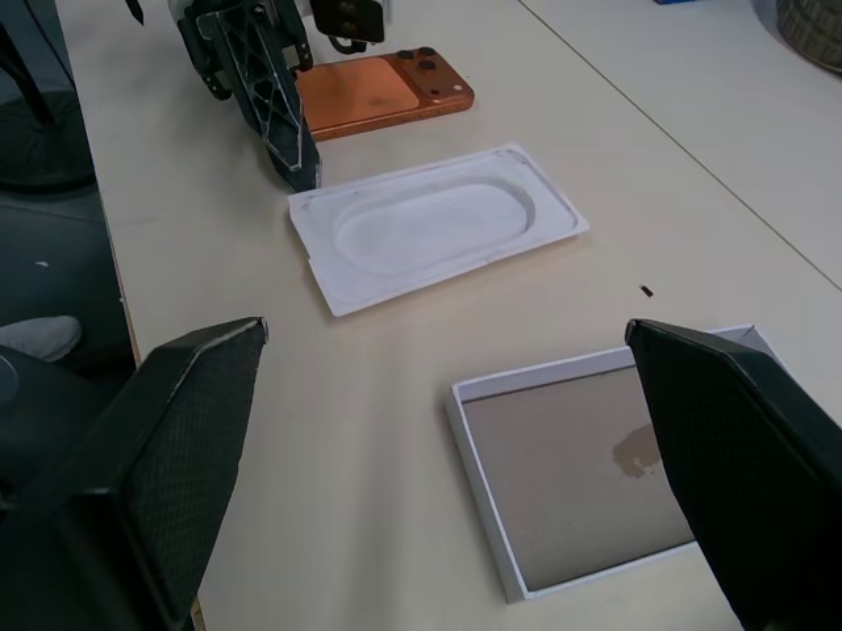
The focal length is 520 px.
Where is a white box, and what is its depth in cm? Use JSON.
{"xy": [492, 388], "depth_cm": 26.3}
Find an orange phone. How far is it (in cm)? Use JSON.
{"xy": [370, 92], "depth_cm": 40.0}
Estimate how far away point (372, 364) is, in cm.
27.5
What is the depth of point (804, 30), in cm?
53.7
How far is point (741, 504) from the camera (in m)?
0.067
